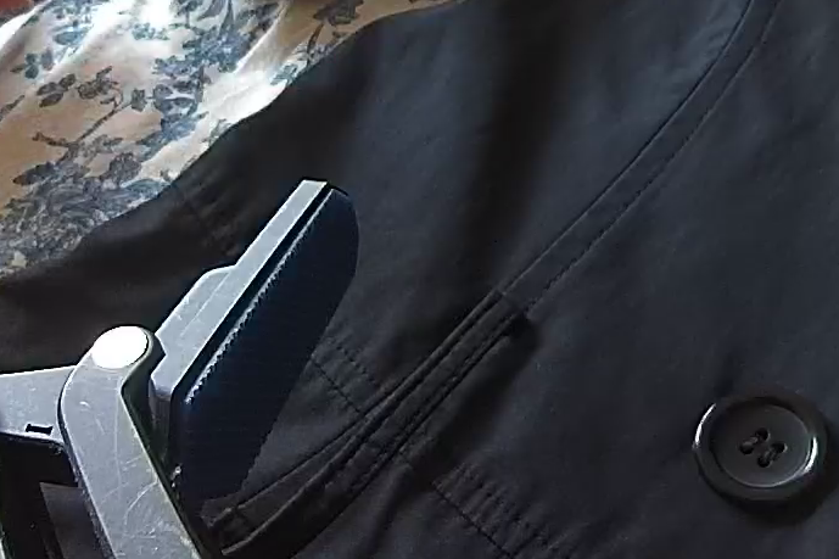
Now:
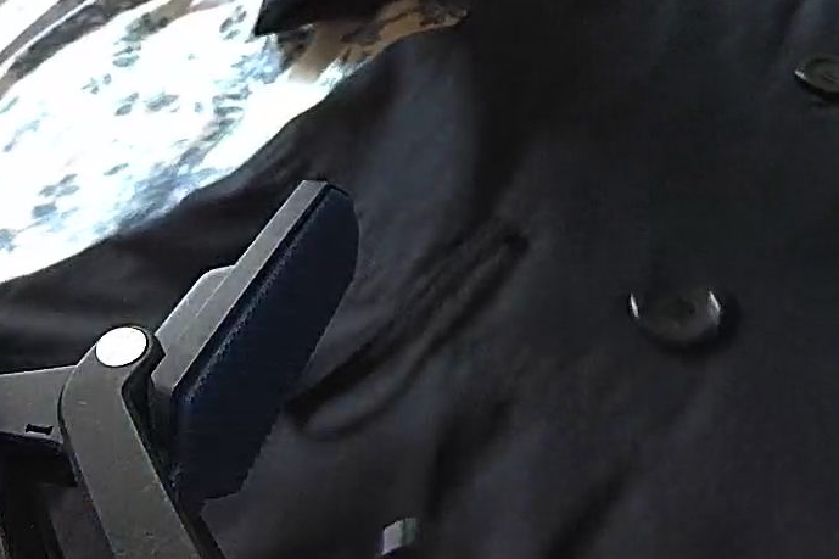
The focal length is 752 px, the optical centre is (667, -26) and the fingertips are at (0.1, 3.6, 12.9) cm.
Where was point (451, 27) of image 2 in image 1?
[449, 4]
